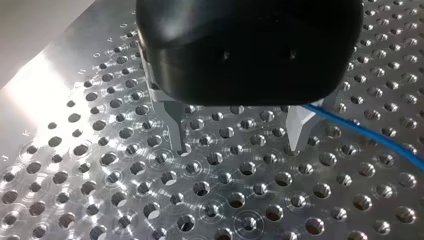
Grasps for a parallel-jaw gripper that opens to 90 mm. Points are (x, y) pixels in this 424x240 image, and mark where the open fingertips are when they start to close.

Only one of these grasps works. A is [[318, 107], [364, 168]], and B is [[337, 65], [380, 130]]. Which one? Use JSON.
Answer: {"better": "A", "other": "misses"}

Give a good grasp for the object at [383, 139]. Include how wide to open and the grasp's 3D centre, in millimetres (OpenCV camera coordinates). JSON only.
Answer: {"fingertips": [[335, 112], [359, 154]], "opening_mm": 29, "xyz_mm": [73, 2, 169]}

